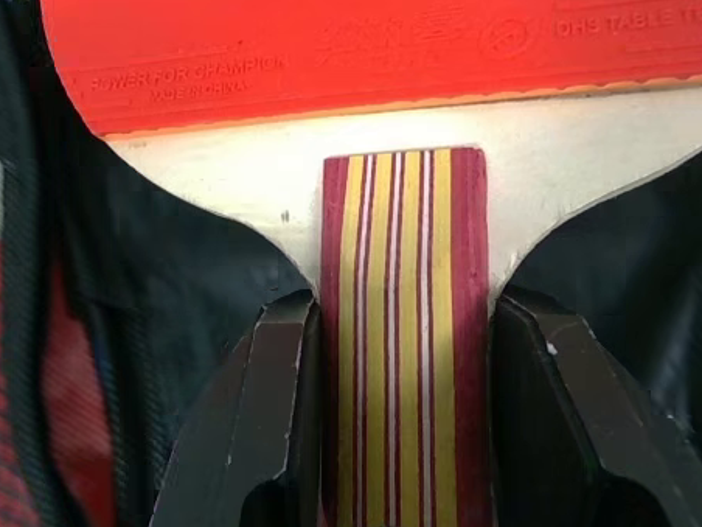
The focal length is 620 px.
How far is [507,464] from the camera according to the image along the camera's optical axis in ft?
0.265

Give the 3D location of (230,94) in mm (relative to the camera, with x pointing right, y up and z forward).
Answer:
(-20, 29, 102)

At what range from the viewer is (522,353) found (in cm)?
7.7

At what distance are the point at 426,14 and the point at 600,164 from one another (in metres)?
0.035

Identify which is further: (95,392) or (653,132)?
(95,392)

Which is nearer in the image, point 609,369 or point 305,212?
point 609,369

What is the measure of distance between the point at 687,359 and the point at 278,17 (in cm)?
9.2

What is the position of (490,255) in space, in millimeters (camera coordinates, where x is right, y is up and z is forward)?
(20, 1, 88)

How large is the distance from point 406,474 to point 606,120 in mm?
58

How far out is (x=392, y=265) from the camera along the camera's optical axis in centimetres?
8.7

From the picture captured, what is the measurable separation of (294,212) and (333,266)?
1.3cm

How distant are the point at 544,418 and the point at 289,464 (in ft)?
0.095

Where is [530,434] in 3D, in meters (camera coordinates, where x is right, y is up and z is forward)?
(0.021, -0.020, 0.073)

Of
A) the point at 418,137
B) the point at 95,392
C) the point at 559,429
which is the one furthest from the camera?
the point at 95,392

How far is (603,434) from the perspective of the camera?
0.063 meters

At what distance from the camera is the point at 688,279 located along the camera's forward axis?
0.110 m

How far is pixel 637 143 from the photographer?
3.55 inches

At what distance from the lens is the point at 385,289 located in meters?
0.086

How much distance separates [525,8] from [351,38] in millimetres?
27

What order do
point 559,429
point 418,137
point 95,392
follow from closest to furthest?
point 559,429
point 418,137
point 95,392

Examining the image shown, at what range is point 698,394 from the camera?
0.357 feet

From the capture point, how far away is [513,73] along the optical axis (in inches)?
3.67
